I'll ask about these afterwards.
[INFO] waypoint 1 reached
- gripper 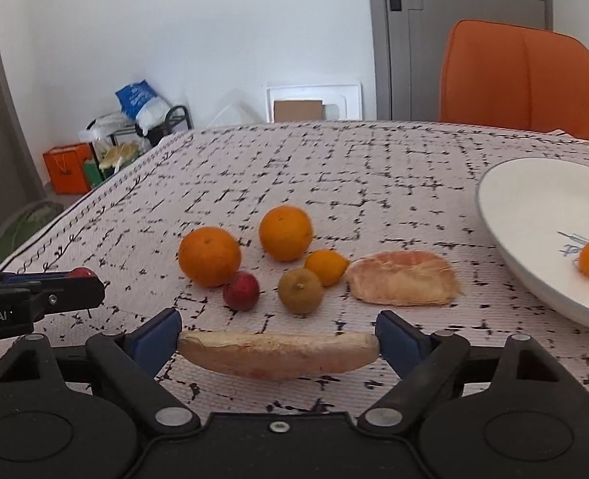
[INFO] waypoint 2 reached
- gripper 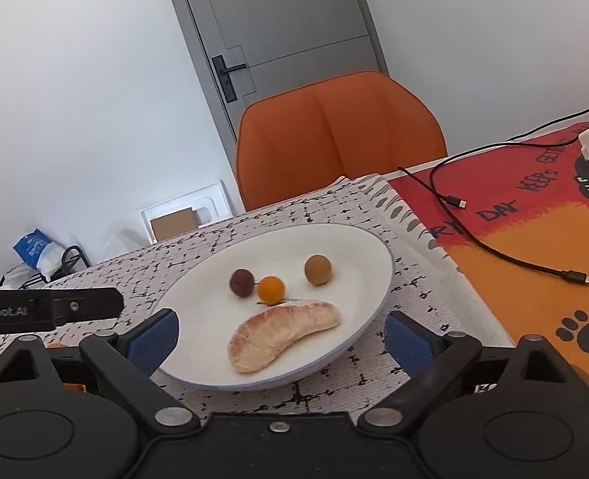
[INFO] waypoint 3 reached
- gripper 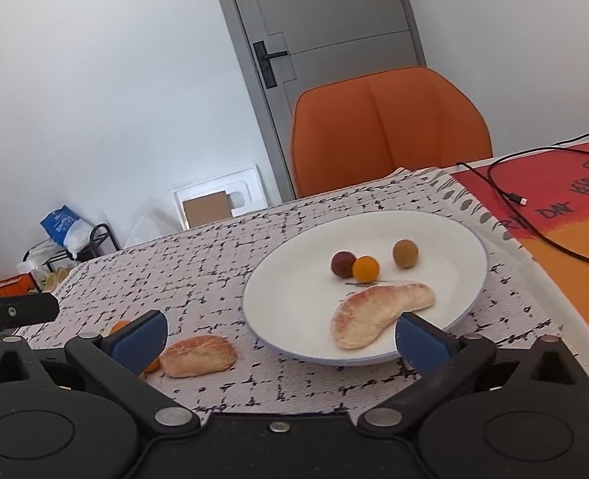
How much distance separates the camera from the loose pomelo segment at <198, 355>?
Approximately 28.0 cm.

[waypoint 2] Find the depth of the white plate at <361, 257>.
That's 30.1 cm.

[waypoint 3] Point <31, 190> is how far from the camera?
It's roughly 176.9 cm from the lens.

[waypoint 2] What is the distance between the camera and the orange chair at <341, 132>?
80.4 cm or so.

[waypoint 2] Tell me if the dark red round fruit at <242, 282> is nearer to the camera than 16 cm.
No.

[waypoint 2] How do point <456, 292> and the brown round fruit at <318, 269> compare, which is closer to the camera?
It's point <456, 292>.

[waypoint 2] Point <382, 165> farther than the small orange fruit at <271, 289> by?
50.0 cm behind.

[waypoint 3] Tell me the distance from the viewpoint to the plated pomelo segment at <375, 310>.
Close to 26.5 cm.

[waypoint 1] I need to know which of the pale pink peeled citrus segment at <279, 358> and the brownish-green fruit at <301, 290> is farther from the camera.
It would be the brownish-green fruit.

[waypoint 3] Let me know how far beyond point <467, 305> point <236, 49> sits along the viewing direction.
It's 129.4 cm farther away.

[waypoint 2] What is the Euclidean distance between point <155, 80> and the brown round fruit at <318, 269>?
I'd say 160.6 cm.

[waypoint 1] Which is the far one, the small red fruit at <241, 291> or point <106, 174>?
It's point <106, 174>.

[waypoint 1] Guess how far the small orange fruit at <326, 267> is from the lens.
Roughly 22.3 cm from the viewpoint.

